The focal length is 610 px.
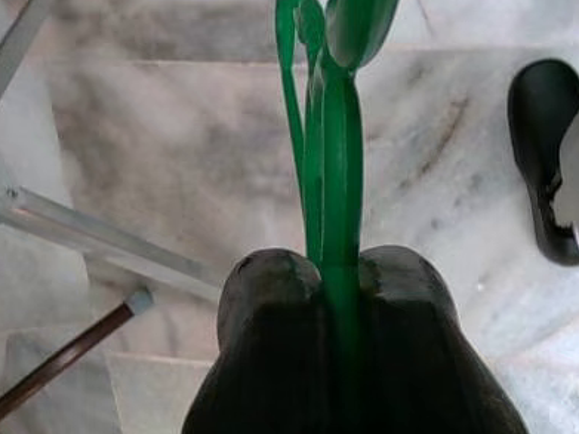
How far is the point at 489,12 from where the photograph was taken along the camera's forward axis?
1.843 ft

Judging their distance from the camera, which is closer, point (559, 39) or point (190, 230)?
point (559, 39)

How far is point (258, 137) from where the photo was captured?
640 mm

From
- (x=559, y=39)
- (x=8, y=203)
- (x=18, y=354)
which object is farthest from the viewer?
(x=18, y=354)

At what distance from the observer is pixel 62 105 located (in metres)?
0.704

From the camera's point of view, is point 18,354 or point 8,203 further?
point 18,354

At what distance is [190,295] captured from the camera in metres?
0.687

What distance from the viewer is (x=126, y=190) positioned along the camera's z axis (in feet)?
2.276

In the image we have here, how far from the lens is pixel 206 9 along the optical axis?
2.084 feet

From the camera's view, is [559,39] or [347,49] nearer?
[347,49]

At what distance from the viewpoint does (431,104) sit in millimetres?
586

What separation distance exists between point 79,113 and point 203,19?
0.185 m

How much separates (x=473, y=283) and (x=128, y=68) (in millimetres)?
437

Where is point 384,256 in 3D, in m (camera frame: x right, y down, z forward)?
(0.014, 0.006, 0.086)

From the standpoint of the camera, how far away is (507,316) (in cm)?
60.2

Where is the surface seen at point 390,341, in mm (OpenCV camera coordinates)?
(12, 14, 69)

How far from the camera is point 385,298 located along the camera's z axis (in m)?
0.076

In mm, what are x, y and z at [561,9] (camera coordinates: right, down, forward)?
(248, -188, 548)

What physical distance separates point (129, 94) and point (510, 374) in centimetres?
50.7

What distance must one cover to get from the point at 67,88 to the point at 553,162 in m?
0.528

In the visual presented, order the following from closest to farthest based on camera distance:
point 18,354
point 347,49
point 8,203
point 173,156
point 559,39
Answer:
point 347,49 < point 8,203 < point 559,39 < point 173,156 < point 18,354

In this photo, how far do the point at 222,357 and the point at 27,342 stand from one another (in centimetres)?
77.6

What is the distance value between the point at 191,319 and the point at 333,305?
634mm
